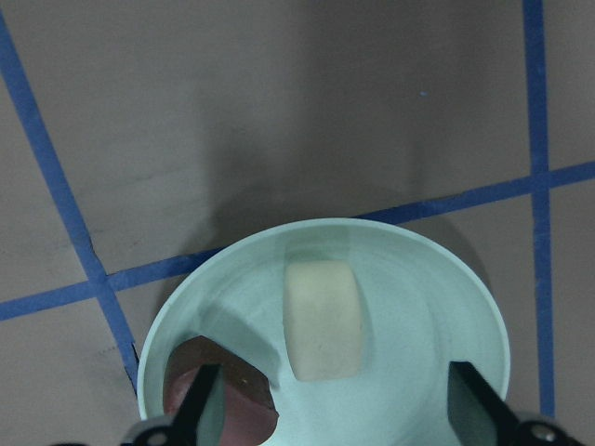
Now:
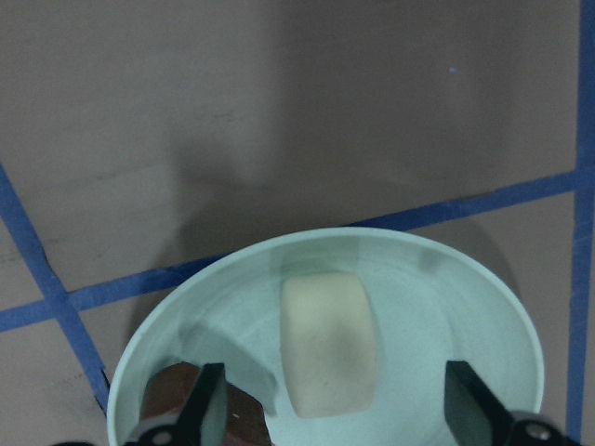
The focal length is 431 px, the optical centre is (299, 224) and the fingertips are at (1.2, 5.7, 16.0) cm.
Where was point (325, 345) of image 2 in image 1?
[320, 319]
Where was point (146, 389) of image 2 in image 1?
[170, 358]
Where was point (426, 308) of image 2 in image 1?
[408, 293]
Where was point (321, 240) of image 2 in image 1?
[317, 228]
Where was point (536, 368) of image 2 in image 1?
[503, 345]
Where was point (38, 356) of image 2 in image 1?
[79, 330]
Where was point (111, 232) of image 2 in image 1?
[145, 224]
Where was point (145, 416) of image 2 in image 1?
[168, 381]
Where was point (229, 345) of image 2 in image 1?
[239, 323]
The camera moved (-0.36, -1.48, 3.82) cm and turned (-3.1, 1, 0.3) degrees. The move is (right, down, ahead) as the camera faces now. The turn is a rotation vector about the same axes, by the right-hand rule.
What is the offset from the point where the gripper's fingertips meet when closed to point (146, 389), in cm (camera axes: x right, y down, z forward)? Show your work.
Match in image 1: (170, 358)
Lens distortion: small
Corrected for the turn = (170, 358) rotated by (3.1, -1, -0.3) degrees = (164, 334)
Parallax in y = 334 - 389 = -55 px
Pixels from centre = 334 - 224 = 110 px
Depth = (focal length × move down - pixels from centre × move ahead) / parallax = (431 × (-1.48) - 110 × 3.82) / (-55) = (-637.88 - 420.2) / (-55) = -1058.08 / (-55) = 19.2 cm
Right of the camera = (x - centre x) × depth / focal length = (146 - 299) × 19.2 / 431 = -6.8 cm
Down from the camera = (y - centre y) × depth / focal length = (389 - 224) × 19.2 / 431 = 7.4 cm
Offset = (right, down, depth) - fingertips = (-6.8, 7.4, 19.2) - (1.2, 5.7, 16.0) = (-8.0, 1.7, 3.2) cm
If I closed now, would that point be between the fingertips? no
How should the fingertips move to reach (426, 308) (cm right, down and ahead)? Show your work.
Match in image 1: (408, 293)
Lens distortion: small
Corrected for the turn = (408, 293) rotated by (3.1, -1, -0.3) degrees = (400, 268)
Parallax in y = 268 - 308 = -40 px
Pixels from centre = 268 - 224 = 44 px
Depth = (focal length × move down - pixels from centre × move ahead) / parallax = (431 × (-1.48) - 44 × 3.82) / (-40) = (-637.88 - 168.08) / (-40) = -805.96 / (-40) = 20.1 cm
Right of the camera = (x - centre x) × depth / focal length = (426 - 299) × 20.1 / 431 = 5.9 cm
Down from the camera = (y - centre y) × depth / focal length = (308 - 224) × 20.1 / 431 = 3.9 cm
Offset = (right, down, depth) - fingertips = (5.9, 3.9, 20.1) - (1.2, 5.7, 16.0) = (4.7, -1.8, 4.1) cm
If I closed now, would that point be between the fingertips? no
